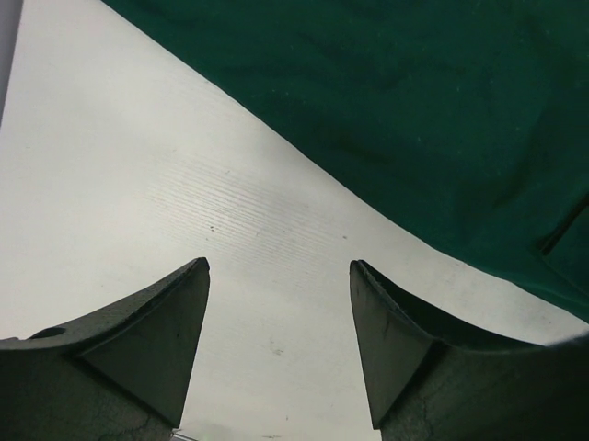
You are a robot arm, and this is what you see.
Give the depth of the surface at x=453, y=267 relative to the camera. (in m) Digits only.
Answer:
0.316
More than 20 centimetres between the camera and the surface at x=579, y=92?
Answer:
yes
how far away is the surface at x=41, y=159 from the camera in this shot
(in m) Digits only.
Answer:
0.293
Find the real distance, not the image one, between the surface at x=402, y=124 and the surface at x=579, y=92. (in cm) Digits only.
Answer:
11.3
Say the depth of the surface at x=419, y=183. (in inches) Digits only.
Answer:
10.9
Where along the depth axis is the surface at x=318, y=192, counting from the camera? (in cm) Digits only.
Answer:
29.8
